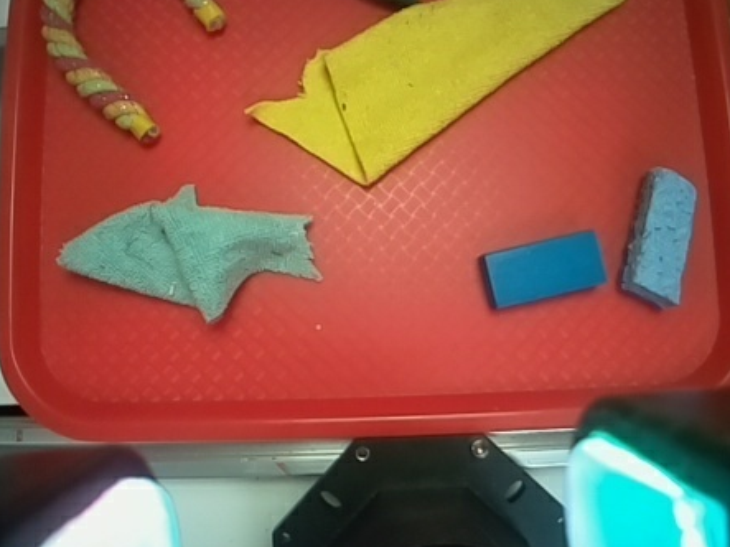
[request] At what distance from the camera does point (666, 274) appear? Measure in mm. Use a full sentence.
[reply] Point (666, 274) is at a depth of 287mm.
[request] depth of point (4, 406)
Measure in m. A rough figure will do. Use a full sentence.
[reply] Measured from the camera, point (4, 406) is 0.30m away.
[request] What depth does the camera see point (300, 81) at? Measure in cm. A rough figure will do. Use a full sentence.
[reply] Point (300, 81) appears at a camera distance of 30cm.
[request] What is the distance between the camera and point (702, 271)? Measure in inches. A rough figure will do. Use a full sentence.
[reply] Relative to the camera, point (702, 271) sits at a depth of 12in.
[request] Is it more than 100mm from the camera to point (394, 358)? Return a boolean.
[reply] true
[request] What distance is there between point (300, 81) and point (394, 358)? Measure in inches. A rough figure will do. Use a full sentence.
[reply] As the crow flies, point (300, 81) to point (394, 358) is 6in.
